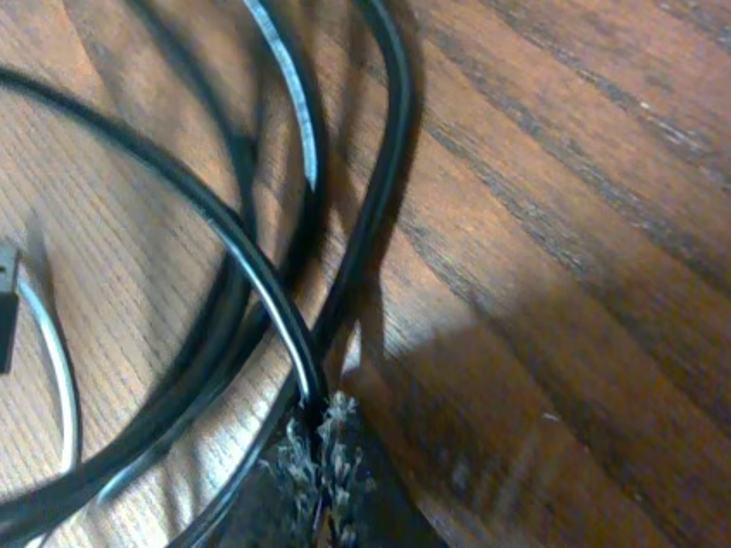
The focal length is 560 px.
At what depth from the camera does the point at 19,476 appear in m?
0.15

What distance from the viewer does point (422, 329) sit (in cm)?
9.2

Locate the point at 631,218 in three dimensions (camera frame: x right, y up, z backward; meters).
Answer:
(0.035, 0.007, -0.078)

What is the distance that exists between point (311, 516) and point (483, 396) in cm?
3.3

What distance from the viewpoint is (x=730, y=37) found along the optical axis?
0.07 m

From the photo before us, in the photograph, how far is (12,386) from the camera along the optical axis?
0.15 meters

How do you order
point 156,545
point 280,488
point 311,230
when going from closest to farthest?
point 280,488 < point 311,230 < point 156,545

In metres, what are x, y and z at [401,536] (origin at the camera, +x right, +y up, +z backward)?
(0.004, -0.029, -0.063)

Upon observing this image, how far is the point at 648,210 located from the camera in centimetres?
7.7

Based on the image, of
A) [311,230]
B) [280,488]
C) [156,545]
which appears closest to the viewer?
[280,488]

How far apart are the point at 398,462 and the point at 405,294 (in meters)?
0.03

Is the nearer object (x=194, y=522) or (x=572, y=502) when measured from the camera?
(x=572, y=502)

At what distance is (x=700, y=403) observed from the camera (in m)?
0.07

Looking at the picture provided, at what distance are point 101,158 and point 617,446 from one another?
120mm

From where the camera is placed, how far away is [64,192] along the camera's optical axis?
0.443 ft

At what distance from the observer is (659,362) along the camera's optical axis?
0.08 meters

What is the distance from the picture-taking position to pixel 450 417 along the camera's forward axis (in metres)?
0.09

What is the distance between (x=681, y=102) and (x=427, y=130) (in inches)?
1.35

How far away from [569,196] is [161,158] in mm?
83

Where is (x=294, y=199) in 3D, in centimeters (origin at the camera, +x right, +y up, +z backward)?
(-1.3, 1.4, -10.3)

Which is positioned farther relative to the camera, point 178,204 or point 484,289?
point 178,204

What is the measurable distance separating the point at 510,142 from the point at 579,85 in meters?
0.01

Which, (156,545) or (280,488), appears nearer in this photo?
(280,488)
